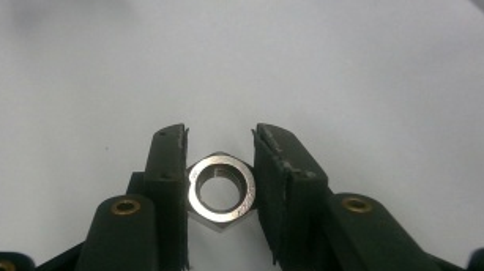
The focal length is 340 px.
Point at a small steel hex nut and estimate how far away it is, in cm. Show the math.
Pixel: (218, 166)
Opposite edges: (221, 153), (221, 230)
Span in the image = 230 - 153 = 77 px
Real span: about 2.1 cm
Depth = focal length * real span / span in the image = 340 * 2.1 / 77 = 9.3 cm
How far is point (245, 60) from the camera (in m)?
0.150
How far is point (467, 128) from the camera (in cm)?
11.9
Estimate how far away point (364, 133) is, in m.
0.127
